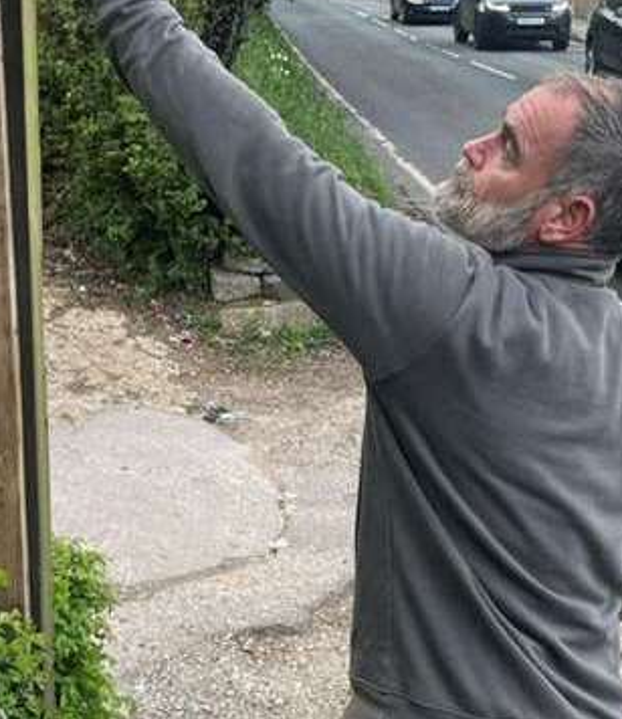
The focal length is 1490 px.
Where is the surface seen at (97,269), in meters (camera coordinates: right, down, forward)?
(-1.30, -0.55, 9.03)

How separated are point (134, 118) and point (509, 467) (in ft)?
22.5

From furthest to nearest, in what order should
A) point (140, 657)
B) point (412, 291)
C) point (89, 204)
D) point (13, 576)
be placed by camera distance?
point (89, 204), point (140, 657), point (13, 576), point (412, 291)

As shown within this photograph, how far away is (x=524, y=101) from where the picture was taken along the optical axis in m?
2.19

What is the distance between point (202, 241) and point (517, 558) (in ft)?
21.6

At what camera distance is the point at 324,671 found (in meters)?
4.81

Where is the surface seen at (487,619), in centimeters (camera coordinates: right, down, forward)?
(25, 37, 218)

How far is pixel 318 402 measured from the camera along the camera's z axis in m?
7.54

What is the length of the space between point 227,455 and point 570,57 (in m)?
23.1

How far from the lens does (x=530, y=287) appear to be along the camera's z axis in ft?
7.00

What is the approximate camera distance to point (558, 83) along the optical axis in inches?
87.4

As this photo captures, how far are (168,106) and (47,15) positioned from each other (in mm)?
7976

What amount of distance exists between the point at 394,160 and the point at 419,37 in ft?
57.5

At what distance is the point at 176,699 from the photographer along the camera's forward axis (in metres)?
4.59

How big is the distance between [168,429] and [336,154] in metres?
4.91

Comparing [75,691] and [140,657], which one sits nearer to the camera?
[75,691]

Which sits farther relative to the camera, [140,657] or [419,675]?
[140,657]

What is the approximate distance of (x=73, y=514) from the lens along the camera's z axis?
596cm

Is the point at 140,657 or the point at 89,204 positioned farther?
the point at 89,204

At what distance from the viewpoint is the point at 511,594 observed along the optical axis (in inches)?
85.9

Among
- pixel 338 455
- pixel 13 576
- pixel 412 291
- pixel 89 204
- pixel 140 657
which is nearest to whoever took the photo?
pixel 412 291

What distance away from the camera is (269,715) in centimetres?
451

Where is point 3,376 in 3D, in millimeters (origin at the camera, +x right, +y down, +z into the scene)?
(-526, 29, 2519)
